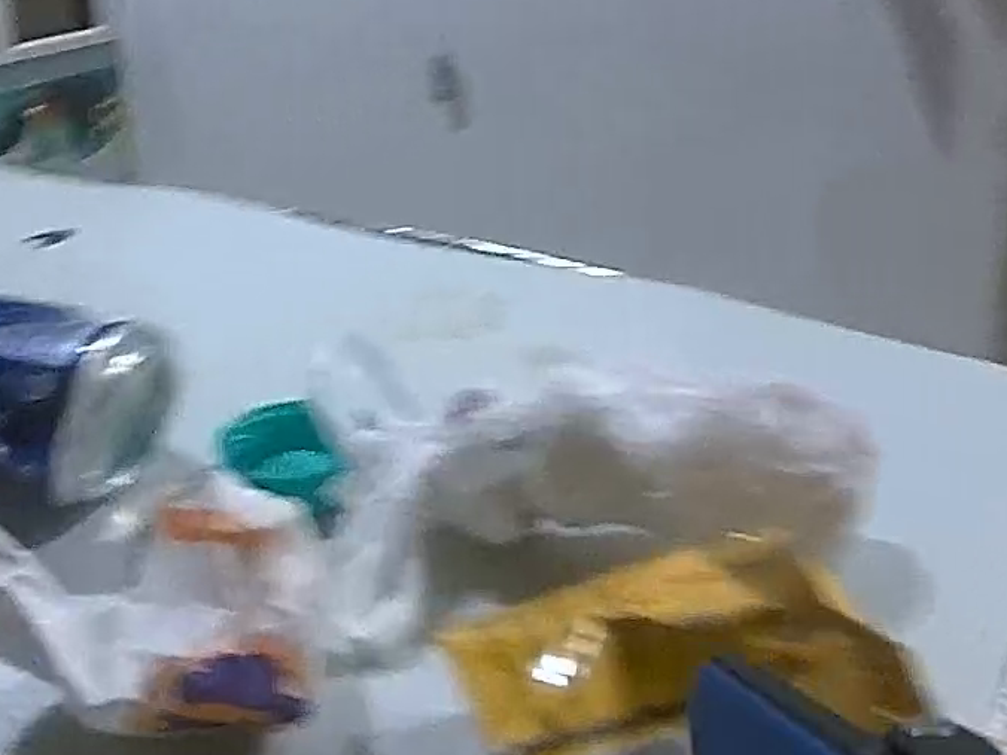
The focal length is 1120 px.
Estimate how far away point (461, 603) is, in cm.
28.3
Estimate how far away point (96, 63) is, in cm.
144.0
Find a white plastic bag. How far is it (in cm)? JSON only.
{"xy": [660, 460], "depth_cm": 26.7}
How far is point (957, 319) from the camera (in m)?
0.870
